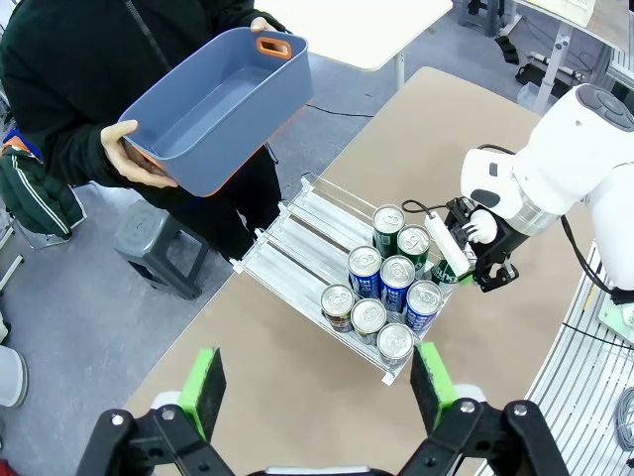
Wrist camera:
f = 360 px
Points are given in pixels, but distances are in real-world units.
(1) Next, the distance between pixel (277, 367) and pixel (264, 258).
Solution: 21.8 centimeters
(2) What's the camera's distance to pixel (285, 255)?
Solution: Close to 70.5 centimeters.
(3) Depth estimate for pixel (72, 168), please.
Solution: Approximately 53.4 centimeters.
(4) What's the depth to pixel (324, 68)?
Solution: Estimated at 237.1 centimeters.
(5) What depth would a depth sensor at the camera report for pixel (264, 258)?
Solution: Looks like 70.8 centimeters.
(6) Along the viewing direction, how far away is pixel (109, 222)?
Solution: It's about 201.2 centimeters away.
